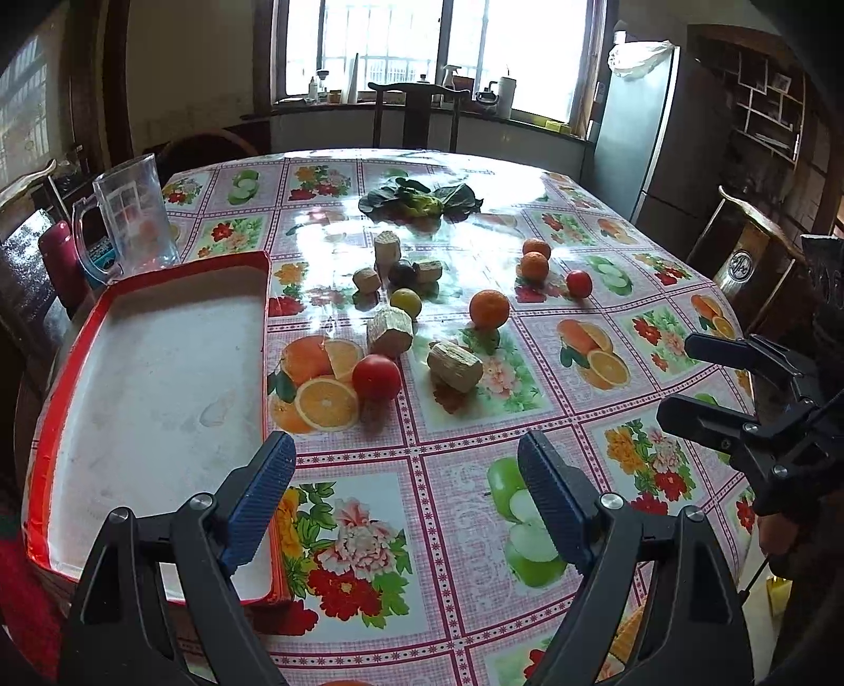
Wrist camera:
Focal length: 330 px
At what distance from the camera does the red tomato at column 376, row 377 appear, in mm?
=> About 206mm.
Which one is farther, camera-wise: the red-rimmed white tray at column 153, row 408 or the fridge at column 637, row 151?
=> It would be the fridge.
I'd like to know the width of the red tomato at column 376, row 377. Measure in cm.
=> 3.2cm
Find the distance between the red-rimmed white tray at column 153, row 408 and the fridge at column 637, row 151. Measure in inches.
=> approx 72.2in
